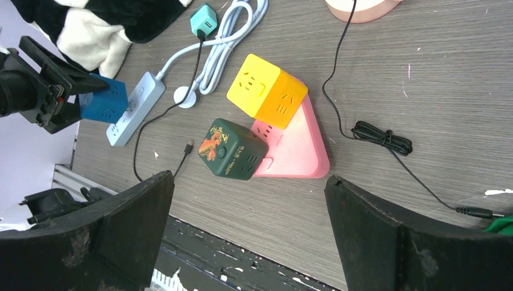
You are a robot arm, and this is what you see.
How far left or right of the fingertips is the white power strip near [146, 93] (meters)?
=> 0.196 m to the left.
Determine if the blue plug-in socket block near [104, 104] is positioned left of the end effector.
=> Yes.
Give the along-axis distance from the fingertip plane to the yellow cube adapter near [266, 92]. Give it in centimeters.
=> 13.9 cm.
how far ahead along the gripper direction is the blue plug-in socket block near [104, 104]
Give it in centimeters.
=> 25.8 cm.
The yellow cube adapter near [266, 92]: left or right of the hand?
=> Right.
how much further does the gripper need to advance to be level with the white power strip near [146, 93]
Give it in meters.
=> 0.311 m.
